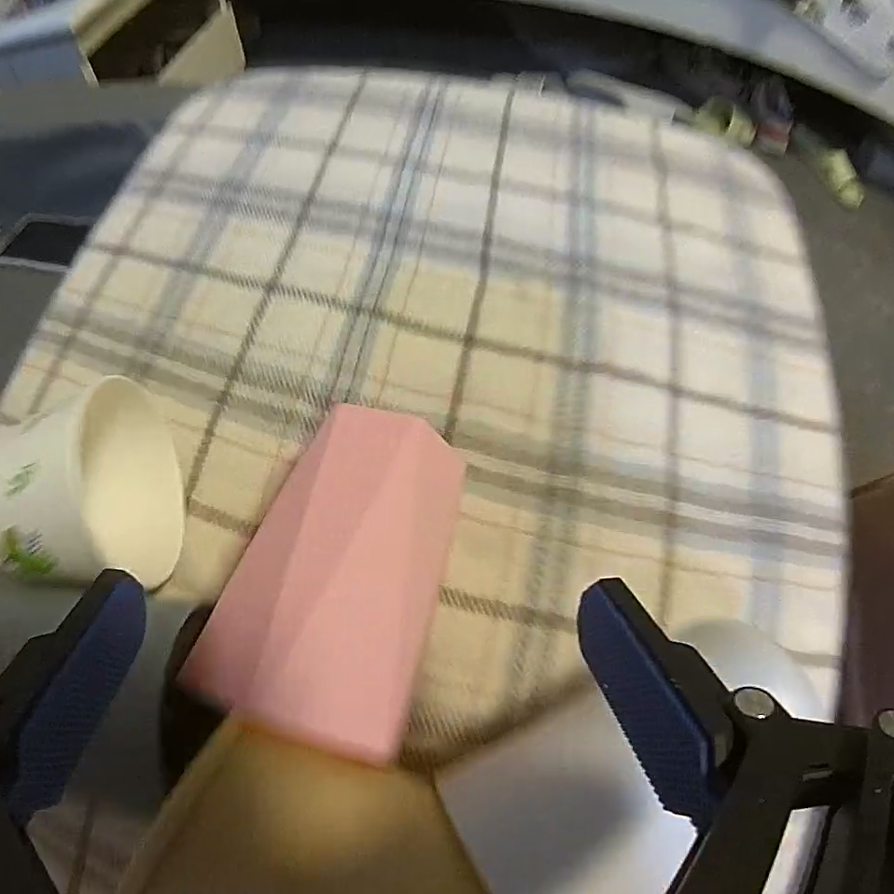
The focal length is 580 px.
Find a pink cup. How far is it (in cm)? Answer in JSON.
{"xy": [332, 604], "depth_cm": 13.9}
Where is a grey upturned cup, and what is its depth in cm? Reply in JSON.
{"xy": [765, 663], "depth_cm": 11.4}
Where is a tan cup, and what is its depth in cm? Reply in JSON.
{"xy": [309, 846], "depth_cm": 9.8}
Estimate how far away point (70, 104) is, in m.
0.47
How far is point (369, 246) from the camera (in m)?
0.26
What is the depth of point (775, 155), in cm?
96.3
